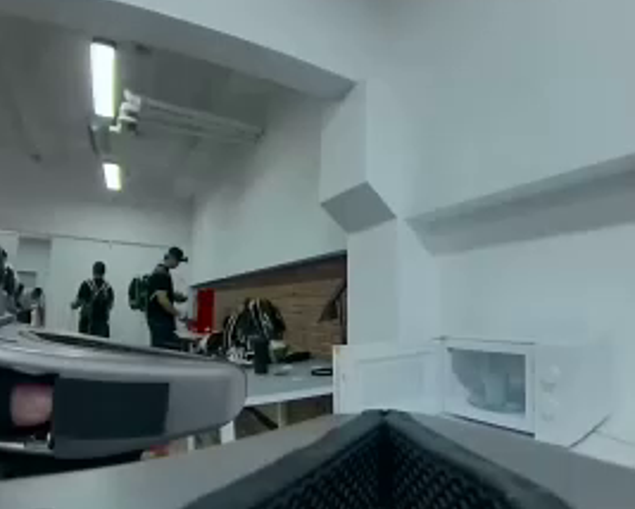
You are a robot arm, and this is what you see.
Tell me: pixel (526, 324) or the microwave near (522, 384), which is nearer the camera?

the microwave near (522, 384)

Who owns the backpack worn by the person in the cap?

Can't tell from the photo

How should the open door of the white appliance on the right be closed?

Swing it shut gently

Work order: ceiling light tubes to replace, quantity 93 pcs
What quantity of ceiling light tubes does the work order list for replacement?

The work order lists 93 pcs.

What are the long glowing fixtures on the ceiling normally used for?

Lighting

